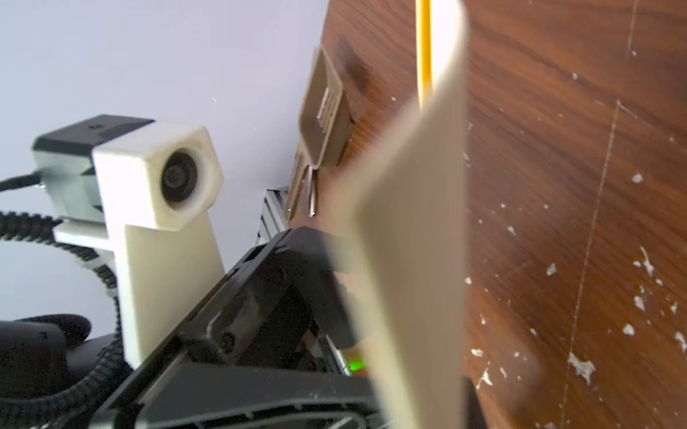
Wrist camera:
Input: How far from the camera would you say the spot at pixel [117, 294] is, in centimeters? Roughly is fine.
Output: 18 cm
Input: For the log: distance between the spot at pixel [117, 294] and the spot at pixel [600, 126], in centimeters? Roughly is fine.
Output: 23 cm
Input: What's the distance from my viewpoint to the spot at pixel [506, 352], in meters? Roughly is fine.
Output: 0.22 m
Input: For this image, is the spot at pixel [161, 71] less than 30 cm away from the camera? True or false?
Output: False
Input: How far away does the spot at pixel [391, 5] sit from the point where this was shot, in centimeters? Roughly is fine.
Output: 37 cm
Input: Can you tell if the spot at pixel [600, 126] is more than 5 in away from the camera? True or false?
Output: True
